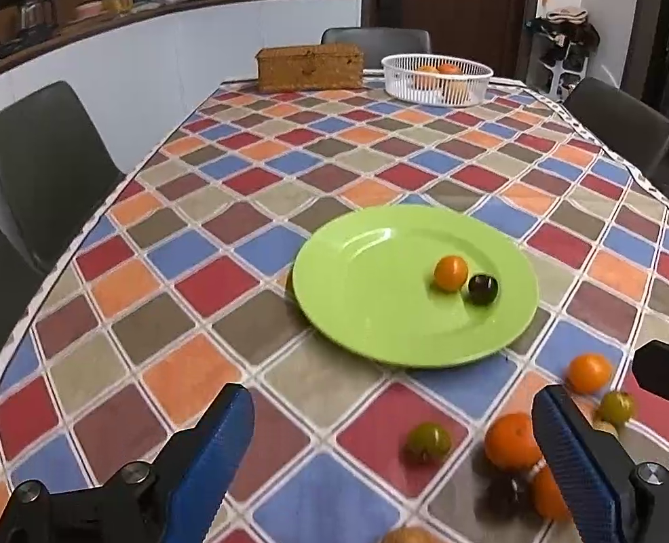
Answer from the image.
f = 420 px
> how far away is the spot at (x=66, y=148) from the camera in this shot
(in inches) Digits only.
35.0
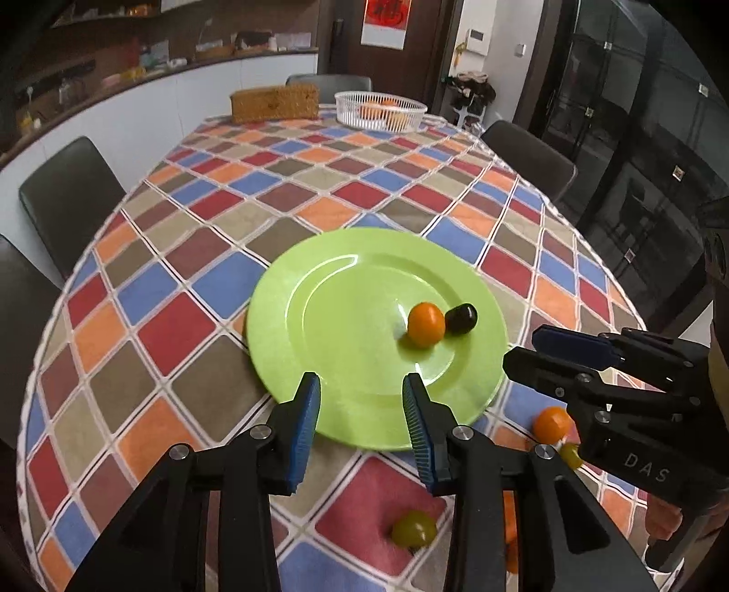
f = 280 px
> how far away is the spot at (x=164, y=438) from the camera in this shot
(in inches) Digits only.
6.1
